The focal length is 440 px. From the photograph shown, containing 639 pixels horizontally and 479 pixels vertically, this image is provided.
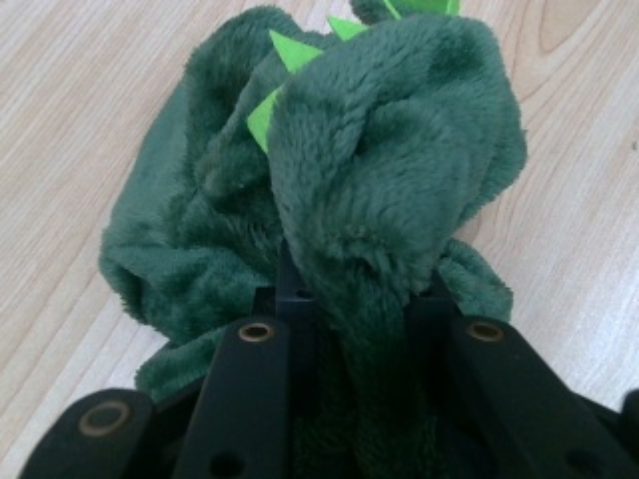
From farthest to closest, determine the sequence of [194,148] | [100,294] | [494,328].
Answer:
[100,294] → [194,148] → [494,328]

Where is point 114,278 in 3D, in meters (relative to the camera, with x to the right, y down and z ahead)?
(-0.065, 0.012, 0.135)

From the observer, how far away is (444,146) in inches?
3.07

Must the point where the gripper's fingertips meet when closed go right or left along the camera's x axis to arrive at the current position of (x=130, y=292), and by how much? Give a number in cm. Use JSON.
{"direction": "left", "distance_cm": 6.5}

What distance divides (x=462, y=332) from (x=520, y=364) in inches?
0.41

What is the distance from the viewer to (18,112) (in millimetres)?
184

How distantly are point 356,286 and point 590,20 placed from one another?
190mm

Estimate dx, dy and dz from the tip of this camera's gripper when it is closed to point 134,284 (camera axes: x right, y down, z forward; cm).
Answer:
(-6.3, 0.7, 2.0)

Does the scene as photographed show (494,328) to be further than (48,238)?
No

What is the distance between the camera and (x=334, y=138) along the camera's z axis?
0.078 m

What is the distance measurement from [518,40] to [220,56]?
14.6cm

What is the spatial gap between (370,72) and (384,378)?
56 millimetres

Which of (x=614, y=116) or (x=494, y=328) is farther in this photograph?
(x=614, y=116)

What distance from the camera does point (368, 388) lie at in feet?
0.265

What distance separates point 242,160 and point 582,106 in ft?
0.531

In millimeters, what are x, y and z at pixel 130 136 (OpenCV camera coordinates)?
(-81, -44, 183)

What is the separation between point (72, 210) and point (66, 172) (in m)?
0.017

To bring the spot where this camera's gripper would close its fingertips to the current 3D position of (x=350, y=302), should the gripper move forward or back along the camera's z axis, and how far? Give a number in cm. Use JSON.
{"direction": "back", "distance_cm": 3.4}

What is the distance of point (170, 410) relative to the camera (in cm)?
6.6

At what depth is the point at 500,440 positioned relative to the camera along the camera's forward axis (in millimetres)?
53

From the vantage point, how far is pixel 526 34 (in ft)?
0.629

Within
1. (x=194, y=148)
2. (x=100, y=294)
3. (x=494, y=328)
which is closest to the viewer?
(x=494, y=328)

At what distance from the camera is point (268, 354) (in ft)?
0.220

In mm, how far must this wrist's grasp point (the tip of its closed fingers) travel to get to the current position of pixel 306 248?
34

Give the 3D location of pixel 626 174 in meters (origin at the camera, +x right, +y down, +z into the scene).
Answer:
(0.127, -0.027, 0.184)

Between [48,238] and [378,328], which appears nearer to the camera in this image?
[378,328]

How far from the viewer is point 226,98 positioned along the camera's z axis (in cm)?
11.1
